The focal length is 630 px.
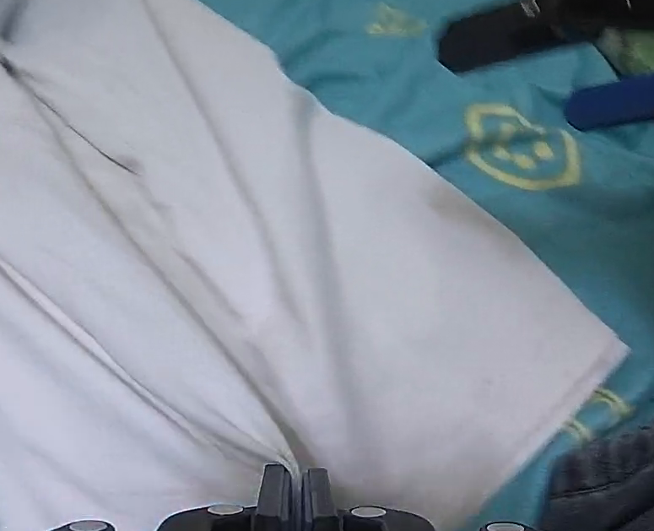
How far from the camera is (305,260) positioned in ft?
0.839

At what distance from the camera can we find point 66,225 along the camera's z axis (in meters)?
0.292

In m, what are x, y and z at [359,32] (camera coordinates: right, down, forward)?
(0.023, -0.158, 0.406)

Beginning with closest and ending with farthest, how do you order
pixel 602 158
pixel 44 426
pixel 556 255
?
1. pixel 44 426
2. pixel 556 255
3. pixel 602 158

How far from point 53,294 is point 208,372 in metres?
0.087

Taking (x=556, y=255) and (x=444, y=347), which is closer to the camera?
(x=444, y=347)

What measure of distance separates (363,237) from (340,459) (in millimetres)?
97

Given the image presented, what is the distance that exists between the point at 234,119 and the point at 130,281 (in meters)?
0.094

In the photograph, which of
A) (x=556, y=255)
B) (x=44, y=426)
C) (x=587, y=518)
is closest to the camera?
(x=587, y=518)

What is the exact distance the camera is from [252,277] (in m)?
0.267

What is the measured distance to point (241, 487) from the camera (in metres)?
0.230

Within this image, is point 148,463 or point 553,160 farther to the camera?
point 553,160

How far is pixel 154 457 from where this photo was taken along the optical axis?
0.239 metres

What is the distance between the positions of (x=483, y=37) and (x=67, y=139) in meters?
0.243

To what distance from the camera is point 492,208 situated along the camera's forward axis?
1.024ft

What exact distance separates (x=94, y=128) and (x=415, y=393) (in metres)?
0.220

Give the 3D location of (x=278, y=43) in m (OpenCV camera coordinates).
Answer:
(-0.029, -0.141, 0.380)

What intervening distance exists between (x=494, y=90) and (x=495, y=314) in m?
0.167

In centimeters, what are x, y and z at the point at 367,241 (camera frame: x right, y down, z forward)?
(1.7, -1.0, 27.2)

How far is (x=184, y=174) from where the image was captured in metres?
0.299

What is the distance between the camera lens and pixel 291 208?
0.884 ft

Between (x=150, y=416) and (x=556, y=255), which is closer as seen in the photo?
(x=150, y=416)

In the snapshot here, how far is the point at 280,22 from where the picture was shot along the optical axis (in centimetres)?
39.8
